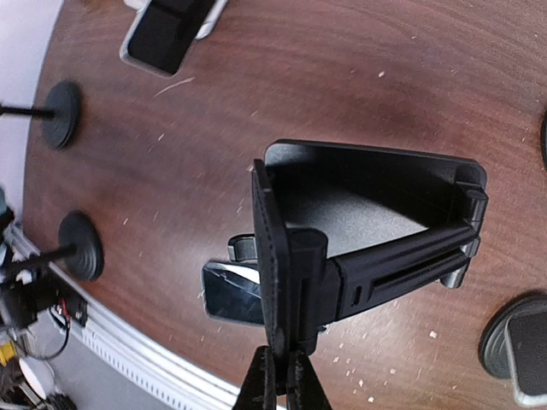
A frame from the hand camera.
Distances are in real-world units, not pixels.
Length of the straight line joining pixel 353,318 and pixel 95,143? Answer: About 16.0 inches.
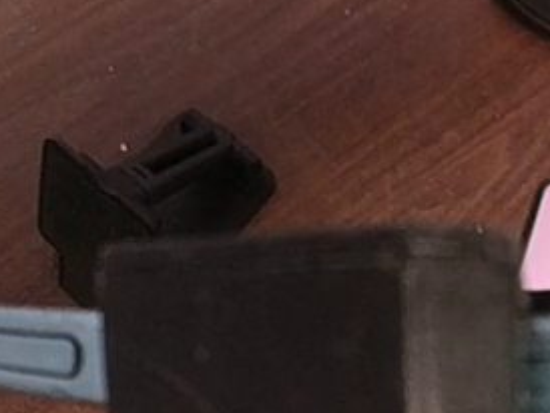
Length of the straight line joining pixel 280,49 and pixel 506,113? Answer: About 5.6 inches.
